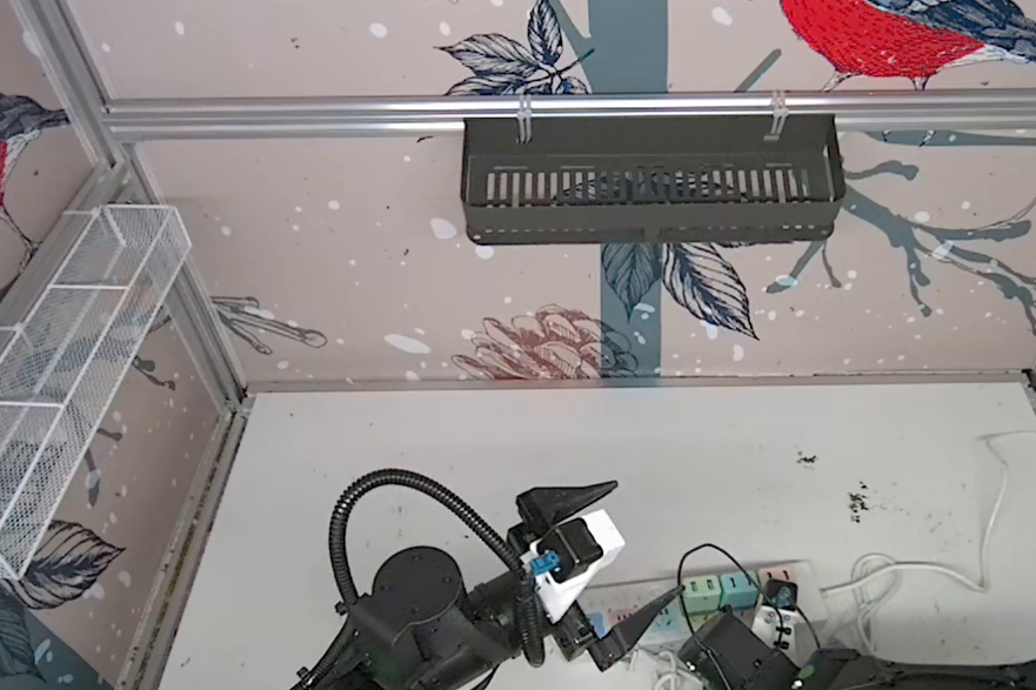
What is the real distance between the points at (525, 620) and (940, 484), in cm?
71.1
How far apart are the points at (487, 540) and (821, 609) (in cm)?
54.8
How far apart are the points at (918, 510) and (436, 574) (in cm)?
73.9
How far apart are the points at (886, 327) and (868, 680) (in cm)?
71.8
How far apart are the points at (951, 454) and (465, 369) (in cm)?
69.4
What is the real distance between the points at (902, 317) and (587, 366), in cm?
45.3
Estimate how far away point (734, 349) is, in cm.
124.2
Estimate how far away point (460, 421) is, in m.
1.204
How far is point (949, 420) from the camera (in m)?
1.201
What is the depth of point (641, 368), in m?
1.263
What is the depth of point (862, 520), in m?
1.079
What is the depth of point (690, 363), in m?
1.251
